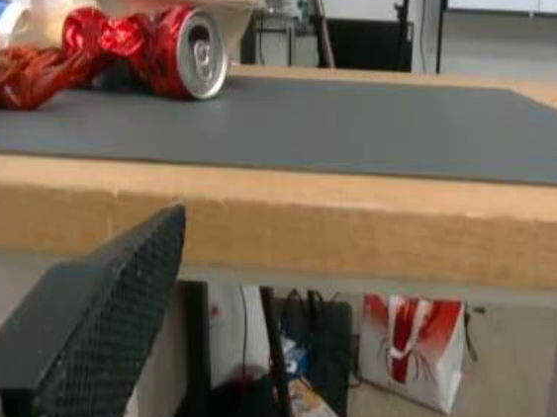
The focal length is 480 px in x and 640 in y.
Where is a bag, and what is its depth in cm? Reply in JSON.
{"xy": [413, 338], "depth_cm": 135.3}
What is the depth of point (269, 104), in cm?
37.4
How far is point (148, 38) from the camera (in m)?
0.379
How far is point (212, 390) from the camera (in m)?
1.204
